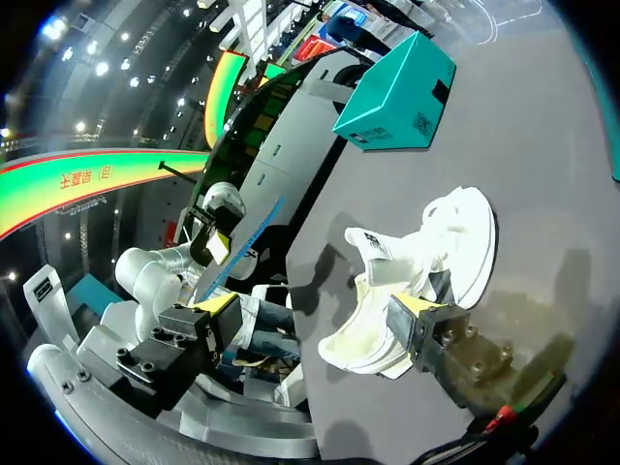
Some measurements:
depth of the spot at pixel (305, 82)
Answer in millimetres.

2159

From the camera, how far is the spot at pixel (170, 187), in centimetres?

525.3

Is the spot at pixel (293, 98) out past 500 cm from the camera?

No.

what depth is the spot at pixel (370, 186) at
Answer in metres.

0.563

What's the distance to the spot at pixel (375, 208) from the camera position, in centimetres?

49.1

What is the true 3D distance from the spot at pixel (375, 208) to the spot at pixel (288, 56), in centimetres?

709.3

